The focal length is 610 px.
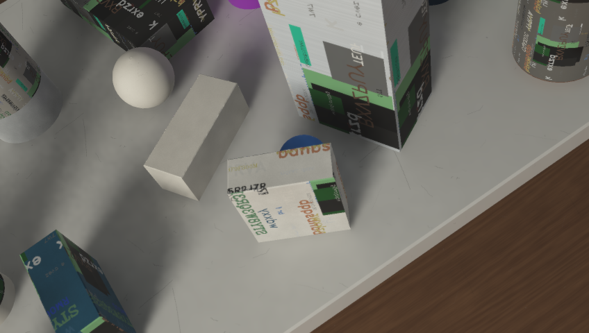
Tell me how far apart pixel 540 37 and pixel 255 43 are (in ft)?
0.870

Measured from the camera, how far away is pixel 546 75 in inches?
19.78

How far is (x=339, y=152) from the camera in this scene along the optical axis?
521 mm

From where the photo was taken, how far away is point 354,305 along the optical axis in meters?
1.347

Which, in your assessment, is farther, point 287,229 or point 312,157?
point 287,229

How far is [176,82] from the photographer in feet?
1.970

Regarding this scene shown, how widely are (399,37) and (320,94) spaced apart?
10.2cm

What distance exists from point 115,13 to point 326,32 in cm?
28.7

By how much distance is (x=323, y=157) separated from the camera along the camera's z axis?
1.384 feet

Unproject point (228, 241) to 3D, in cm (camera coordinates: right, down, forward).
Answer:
(-5.4, 6.2, 50.0)

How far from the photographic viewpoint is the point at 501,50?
0.538 meters

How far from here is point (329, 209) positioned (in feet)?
1.480

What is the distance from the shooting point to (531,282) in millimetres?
1293

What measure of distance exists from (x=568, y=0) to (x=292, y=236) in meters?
0.266

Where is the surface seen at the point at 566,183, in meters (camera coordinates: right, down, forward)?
(0.615, 0.038, 1.386)

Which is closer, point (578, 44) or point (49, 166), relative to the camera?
point (578, 44)

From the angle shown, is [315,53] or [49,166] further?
[49,166]
